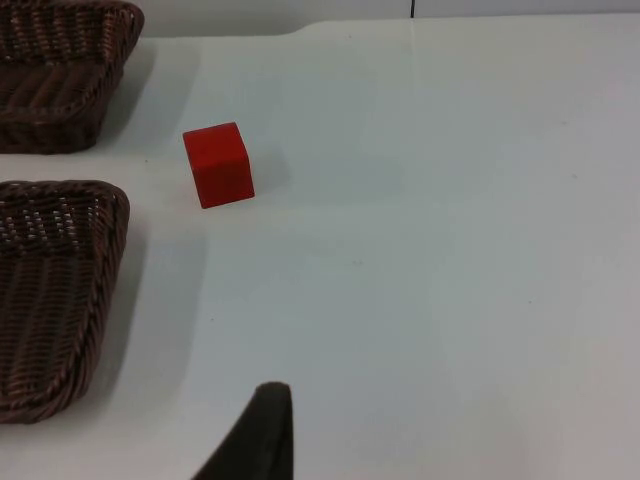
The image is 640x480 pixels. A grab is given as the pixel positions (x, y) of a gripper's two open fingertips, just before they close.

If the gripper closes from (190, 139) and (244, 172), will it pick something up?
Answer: No

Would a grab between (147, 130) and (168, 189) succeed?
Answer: No

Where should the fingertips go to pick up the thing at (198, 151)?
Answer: [[181, 179], [258, 161]]

